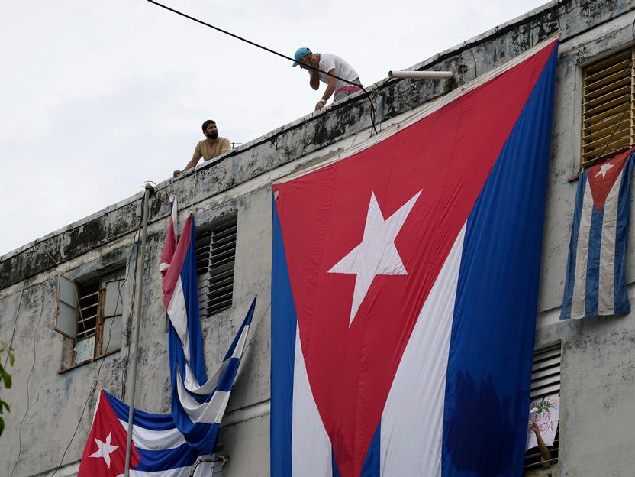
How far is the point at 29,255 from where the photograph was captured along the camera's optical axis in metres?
23.3

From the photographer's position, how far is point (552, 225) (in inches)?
601

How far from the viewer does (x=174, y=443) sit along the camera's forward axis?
1866 centimetres

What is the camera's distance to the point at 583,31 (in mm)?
15780

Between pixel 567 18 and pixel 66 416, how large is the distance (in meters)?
9.57

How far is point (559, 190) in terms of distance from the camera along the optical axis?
603 inches

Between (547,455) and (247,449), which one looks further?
(247,449)

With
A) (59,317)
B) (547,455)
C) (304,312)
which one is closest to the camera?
(547,455)

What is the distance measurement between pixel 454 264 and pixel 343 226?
2.28m

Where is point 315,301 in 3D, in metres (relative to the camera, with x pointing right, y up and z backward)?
(-0.02, -0.75, -17.33)

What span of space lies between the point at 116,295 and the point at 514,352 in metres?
8.41

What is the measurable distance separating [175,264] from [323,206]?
9.27ft

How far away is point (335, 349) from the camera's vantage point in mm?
16687

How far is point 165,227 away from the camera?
2092cm

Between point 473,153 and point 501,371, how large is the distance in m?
2.67

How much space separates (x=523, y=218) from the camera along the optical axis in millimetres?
15180

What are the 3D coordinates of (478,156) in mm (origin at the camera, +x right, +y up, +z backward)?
(1760, 899, -15947)

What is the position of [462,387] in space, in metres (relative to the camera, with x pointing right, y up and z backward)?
(1.48, -1.51, -14.77)

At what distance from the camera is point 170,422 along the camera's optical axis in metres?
18.9

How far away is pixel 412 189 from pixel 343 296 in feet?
4.85

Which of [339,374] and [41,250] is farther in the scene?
[41,250]

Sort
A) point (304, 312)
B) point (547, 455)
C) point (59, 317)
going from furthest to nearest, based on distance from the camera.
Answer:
1. point (59, 317)
2. point (304, 312)
3. point (547, 455)
